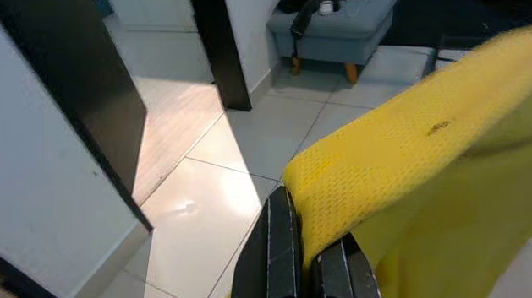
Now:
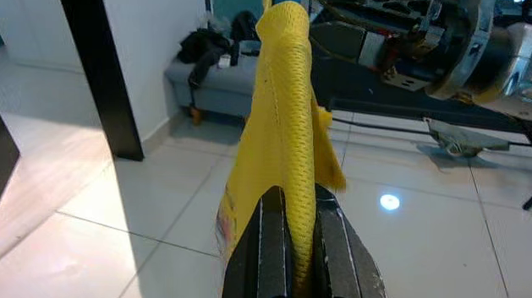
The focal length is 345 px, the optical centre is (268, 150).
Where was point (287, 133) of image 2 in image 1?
out of view
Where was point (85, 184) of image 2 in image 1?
[205, 133]
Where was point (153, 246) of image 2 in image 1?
[272, 185]
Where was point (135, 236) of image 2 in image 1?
[256, 177]
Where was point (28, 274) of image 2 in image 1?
[174, 207]
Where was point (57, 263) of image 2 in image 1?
[194, 199]
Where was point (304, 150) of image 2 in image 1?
out of view
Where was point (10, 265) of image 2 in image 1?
[159, 200]
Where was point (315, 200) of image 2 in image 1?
on the gripper
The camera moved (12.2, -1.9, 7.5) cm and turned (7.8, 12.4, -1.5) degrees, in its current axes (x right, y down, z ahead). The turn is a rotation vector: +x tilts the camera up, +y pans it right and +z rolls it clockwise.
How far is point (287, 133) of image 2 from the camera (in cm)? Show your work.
Same point in image 1: out of view, so can't triangulate
Depth: about 9.0 cm
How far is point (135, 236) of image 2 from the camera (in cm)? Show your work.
Same point in image 1: (256, 177)
Lens distortion: small
Without the rotation = (256, 177) rotated by (-7.8, -12.4, 1.5) degrees = (177, 226)
Parallax in x = 177 - 135 = 42 px
Pixels from centre = 177 - 268 = -91 px
Depth = (focal length * move right - pixels from centre * move ahead) / parallax = (345 * 12.2 - (-91) * 7.5) / 42 = (4209 - (-682.5)) / 42 = 4891.5 / 42 = 116.5 cm
